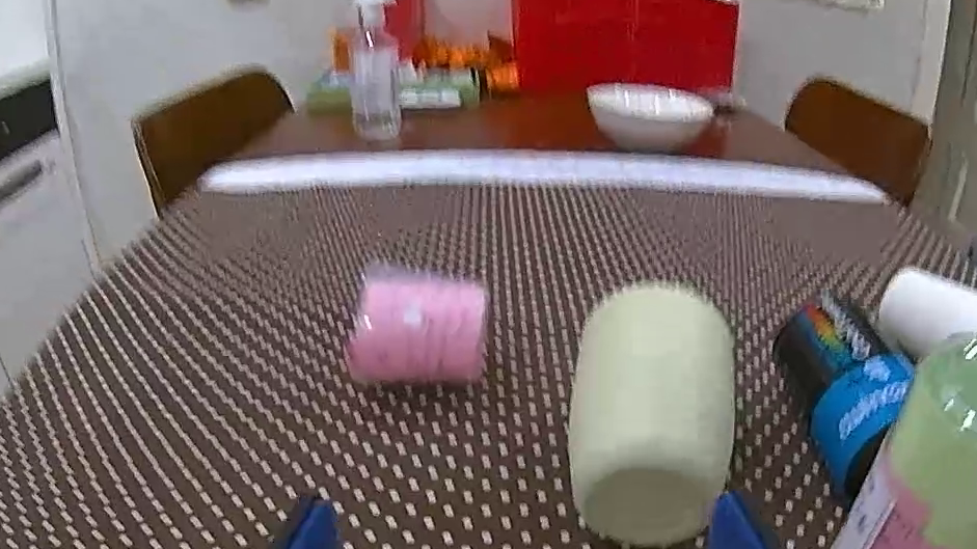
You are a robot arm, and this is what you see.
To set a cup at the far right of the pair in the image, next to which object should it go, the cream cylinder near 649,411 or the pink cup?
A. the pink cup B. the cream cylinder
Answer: B.
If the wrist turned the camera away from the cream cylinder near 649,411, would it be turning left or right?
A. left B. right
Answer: A.
